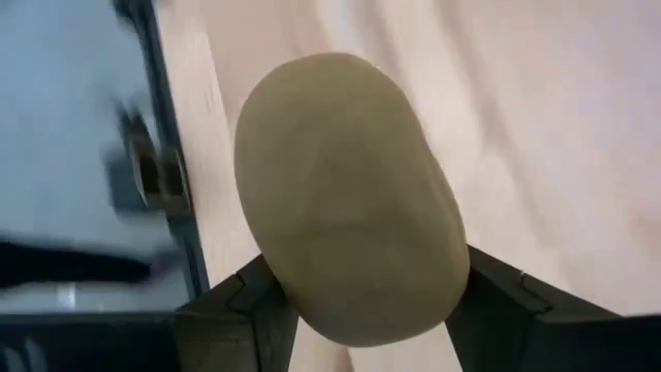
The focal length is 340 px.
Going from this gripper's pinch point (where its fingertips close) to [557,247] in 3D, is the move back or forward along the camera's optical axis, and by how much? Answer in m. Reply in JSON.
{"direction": "forward", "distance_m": 0.093}

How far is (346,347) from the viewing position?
0.224 m

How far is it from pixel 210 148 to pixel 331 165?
22.1 centimetres

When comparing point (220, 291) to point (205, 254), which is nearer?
point (220, 291)

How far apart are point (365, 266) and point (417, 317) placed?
0.057 feet

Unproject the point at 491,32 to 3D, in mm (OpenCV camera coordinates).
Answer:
(109, -106, 225)

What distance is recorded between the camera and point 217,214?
25.7 centimetres

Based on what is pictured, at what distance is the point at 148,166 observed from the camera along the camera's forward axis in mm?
228

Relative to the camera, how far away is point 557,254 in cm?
20.1

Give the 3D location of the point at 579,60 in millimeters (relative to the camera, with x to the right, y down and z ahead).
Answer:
(159, -82, 211)

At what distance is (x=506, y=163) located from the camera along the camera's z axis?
21.4 centimetres

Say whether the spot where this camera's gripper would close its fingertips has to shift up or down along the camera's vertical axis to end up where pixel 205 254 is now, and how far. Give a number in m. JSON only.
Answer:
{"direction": "down", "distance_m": 0.032}

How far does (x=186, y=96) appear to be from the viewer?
0.276m

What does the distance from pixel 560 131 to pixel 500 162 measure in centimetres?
4.0

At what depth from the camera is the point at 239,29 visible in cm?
27.2

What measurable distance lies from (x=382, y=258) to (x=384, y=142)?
25 millimetres

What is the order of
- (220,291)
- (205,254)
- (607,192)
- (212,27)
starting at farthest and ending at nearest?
(212,27), (205,254), (607,192), (220,291)

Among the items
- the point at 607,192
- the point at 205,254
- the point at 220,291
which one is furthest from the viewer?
the point at 205,254

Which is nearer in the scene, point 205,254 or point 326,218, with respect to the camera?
point 326,218

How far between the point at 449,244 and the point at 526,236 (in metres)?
0.167

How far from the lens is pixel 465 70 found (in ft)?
0.743

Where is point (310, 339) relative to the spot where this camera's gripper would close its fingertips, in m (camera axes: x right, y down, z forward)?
(-0.025, 0.086, 0.121)

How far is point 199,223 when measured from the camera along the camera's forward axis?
25.9cm

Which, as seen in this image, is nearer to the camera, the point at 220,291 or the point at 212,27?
the point at 220,291

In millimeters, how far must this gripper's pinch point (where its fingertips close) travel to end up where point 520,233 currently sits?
146

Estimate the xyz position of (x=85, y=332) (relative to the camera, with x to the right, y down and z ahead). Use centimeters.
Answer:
(-2.6, 1.5, 3.5)
